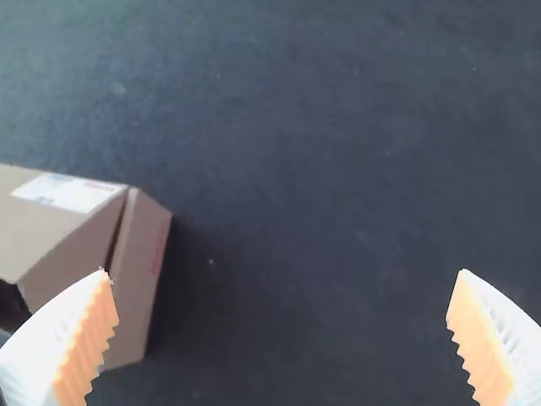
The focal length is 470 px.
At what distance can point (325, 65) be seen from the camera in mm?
401

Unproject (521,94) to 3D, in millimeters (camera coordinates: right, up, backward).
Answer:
(242, 117, -385)

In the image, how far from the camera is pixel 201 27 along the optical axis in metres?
0.420

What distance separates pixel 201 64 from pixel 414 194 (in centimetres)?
22.4

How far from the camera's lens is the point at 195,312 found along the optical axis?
0.360 metres

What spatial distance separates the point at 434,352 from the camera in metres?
0.340

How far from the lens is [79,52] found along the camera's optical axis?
1.399 ft

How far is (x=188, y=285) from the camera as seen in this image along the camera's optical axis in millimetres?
365

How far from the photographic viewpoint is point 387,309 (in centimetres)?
35.1

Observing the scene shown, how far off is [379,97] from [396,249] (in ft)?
0.439

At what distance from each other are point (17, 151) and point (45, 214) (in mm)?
212

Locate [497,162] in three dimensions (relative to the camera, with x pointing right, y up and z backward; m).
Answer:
(0.197, 0.045, -0.371)

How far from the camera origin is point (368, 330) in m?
0.348

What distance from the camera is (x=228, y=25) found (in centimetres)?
41.8

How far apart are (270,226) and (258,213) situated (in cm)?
1.4

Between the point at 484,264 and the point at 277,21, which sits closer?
the point at 484,264

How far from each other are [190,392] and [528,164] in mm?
357

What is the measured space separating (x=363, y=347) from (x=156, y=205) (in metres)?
0.192

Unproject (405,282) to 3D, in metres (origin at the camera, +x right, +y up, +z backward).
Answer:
(0.102, -0.055, -0.354)

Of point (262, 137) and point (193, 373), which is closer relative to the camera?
point (193, 373)
